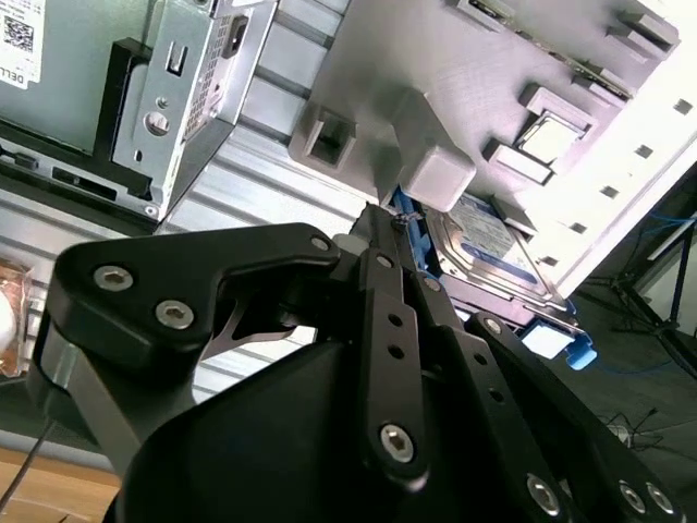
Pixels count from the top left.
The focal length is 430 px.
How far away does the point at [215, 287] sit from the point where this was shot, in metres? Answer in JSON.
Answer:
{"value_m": 0.083}
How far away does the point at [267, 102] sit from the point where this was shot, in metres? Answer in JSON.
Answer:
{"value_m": 0.328}
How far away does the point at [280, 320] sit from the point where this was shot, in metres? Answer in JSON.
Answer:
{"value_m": 0.109}
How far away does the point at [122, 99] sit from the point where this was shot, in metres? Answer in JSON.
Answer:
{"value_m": 0.163}
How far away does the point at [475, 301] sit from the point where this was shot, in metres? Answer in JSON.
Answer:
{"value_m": 0.236}
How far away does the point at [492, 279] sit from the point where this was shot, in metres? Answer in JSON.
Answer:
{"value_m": 0.241}
